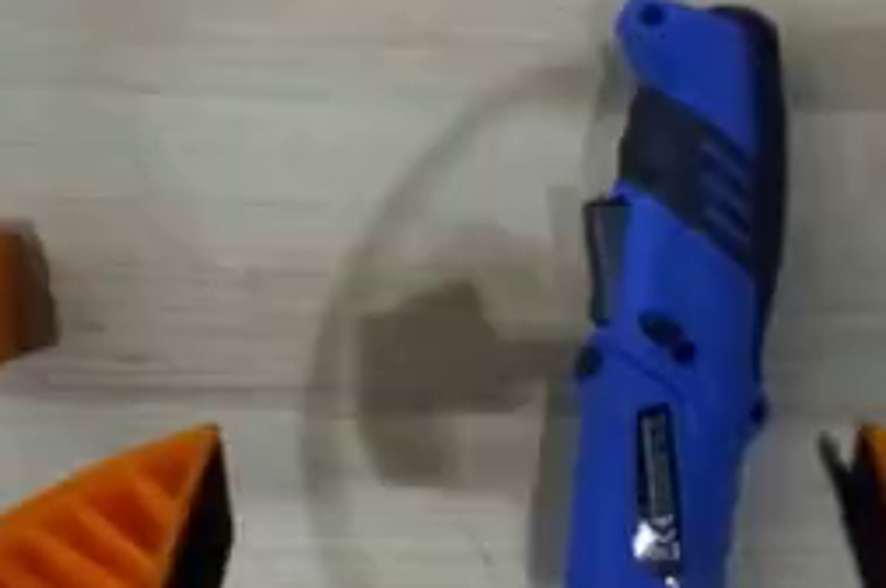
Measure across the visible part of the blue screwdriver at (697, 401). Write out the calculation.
Actual size ≈ 5.1 cm
Edges: (579, 390), (763, 408)
Apparent size = √((763 − 579)² + (408 − 390)²) = 185 px
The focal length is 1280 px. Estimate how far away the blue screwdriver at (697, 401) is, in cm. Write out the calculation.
Distance = focal length × actual size ÷ apparent size = 1280 × 5.1 ÷ 185 = 35.3 cm
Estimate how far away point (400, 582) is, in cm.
39.2
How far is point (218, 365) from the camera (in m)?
0.38
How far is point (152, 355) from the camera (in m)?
0.38
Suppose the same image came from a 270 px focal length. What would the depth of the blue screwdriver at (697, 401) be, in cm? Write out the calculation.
Distance = focal length × actual size ÷ apparent size = 270 × 5.1 ÷ 185 = 7.4 cm
